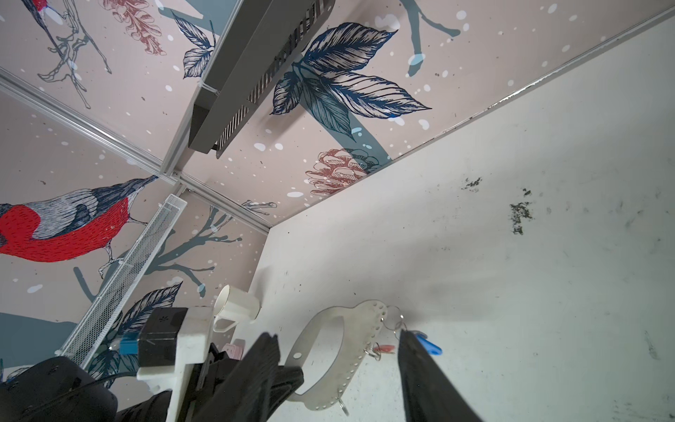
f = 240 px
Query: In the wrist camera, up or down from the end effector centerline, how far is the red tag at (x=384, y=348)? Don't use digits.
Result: twenty-six centimetres down
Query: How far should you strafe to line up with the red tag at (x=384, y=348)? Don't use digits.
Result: eight centimetres right
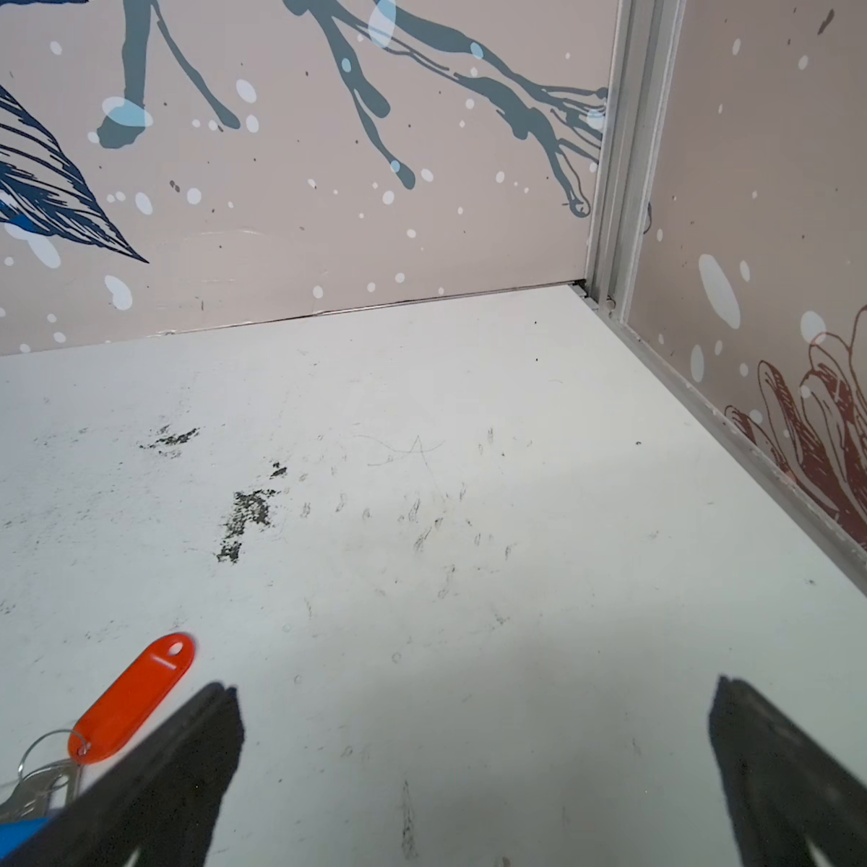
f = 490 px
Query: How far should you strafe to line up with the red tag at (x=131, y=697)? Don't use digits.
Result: thirteen centimetres left
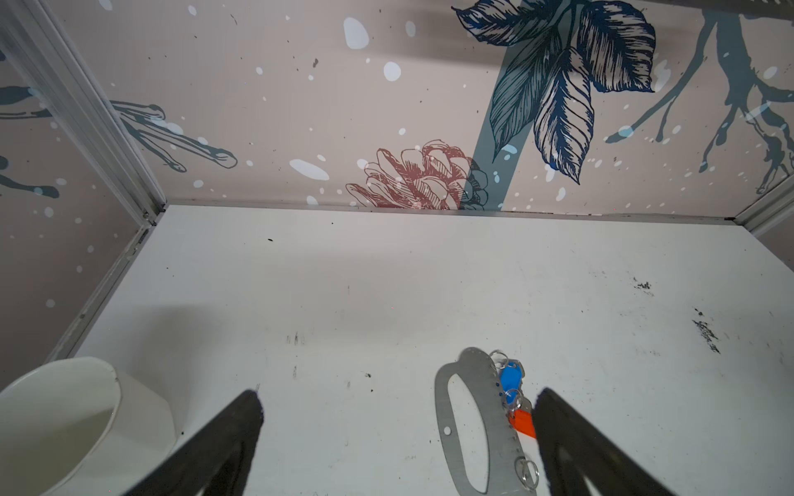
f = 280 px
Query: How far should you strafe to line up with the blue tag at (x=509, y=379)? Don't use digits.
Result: fourteen centimetres right
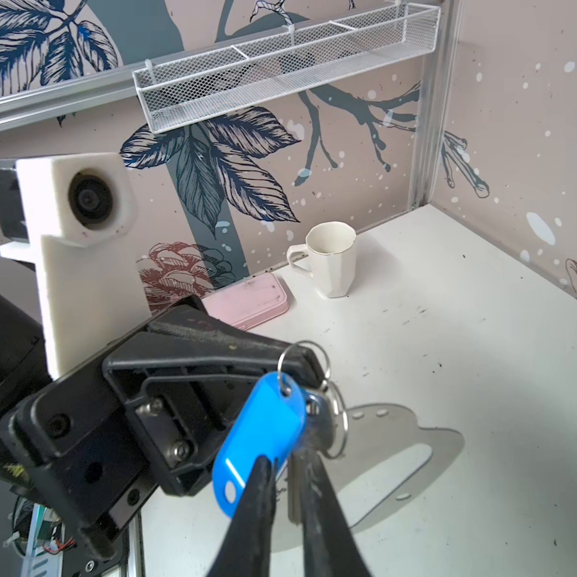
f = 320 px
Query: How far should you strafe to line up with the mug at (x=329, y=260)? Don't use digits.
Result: seven centimetres right
